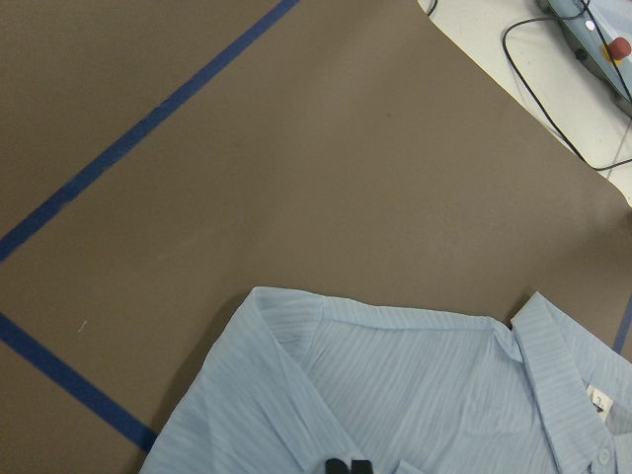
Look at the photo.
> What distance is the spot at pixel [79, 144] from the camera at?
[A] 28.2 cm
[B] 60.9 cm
[A] 28.2 cm
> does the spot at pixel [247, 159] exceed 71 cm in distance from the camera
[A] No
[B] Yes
[A] No
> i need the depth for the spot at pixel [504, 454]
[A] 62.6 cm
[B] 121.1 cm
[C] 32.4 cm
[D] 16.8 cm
[C] 32.4 cm
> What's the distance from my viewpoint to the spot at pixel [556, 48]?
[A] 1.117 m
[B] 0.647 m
[B] 0.647 m
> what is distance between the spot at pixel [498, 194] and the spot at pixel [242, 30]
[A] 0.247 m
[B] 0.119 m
[A] 0.247 m
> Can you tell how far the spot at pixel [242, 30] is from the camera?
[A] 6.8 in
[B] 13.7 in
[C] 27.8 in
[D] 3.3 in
[B] 13.7 in
